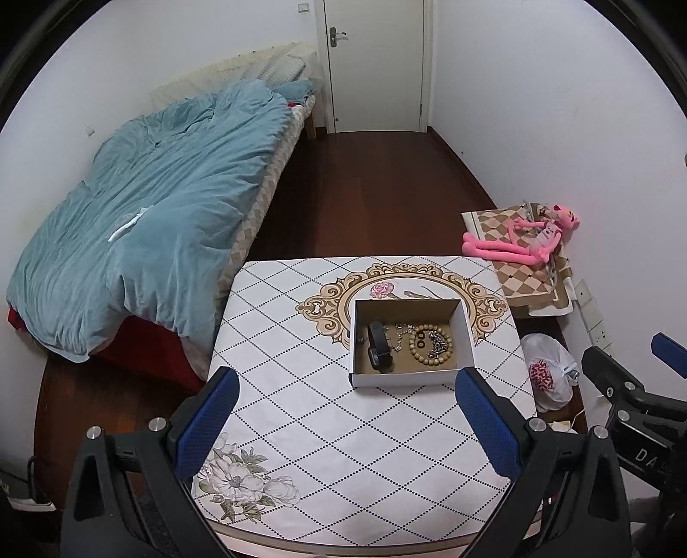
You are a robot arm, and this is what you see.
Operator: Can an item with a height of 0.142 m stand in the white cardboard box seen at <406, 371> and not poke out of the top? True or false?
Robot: False.
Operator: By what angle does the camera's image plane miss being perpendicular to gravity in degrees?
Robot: 39°.
